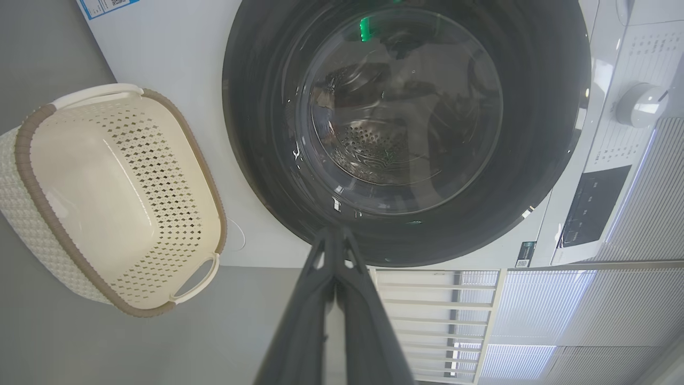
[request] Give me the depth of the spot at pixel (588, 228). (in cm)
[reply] 40.7 cm
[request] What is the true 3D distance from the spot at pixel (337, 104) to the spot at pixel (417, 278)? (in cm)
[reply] 135.4 cm
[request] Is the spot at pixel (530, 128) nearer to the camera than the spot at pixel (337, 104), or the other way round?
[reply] the spot at pixel (530, 128)
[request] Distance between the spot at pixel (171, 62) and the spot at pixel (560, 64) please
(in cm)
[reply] 50.4 cm
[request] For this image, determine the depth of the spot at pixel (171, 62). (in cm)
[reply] 37.8 cm
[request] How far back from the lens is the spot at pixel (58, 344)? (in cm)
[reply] 31.7 cm
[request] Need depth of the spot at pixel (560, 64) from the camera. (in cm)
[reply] 27.7 cm
